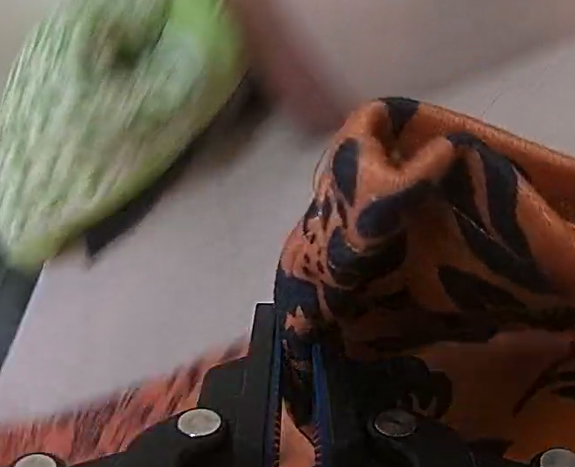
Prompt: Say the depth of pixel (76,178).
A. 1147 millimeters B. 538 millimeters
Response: B. 538 millimeters

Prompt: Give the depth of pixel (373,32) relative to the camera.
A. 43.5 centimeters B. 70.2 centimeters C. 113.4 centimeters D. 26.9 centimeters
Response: A. 43.5 centimeters

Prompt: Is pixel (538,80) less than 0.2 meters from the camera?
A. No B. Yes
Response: A. No

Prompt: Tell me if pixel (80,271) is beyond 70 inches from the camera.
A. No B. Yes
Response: A. No

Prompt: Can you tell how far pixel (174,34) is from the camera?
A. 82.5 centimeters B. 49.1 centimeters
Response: B. 49.1 centimeters

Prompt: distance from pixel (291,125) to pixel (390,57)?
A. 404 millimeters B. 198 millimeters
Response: B. 198 millimeters

